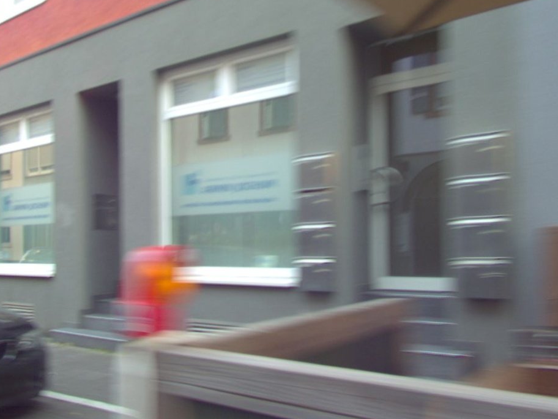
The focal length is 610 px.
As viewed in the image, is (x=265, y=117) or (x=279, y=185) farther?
(x=265, y=117)

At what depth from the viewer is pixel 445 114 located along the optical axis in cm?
604

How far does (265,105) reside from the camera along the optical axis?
280 inches

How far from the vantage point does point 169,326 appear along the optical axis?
23.0ft

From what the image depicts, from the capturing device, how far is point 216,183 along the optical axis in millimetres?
7066

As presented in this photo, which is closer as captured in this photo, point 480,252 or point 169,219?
point 480,252

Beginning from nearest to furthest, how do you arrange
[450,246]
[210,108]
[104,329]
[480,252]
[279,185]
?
[480,252] < [450,246] < [279,185] < [210,108] < [104,329]

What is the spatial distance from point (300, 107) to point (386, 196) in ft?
4.08

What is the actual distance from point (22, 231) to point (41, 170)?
109 centimetres

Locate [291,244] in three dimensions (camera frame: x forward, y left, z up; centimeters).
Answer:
(679, -13, -37)

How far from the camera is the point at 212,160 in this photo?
7.49m

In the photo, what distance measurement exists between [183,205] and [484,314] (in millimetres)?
3681

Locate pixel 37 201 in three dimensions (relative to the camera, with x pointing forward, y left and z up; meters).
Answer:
(8.95, 3.69, 0.13)

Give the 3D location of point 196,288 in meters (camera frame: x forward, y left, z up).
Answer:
(6.87, 0.94, -0.88)

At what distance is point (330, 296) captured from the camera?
19.4 ft

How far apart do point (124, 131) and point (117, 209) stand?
1.54 metres

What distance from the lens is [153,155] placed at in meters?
7.24

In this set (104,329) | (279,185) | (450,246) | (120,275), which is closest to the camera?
(450,246)

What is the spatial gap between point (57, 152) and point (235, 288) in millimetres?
4479

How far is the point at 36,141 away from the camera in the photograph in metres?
8.95

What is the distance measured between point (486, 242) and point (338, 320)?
4.95 ft

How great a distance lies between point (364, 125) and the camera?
20.5ft

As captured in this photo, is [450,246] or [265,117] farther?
[265,117]
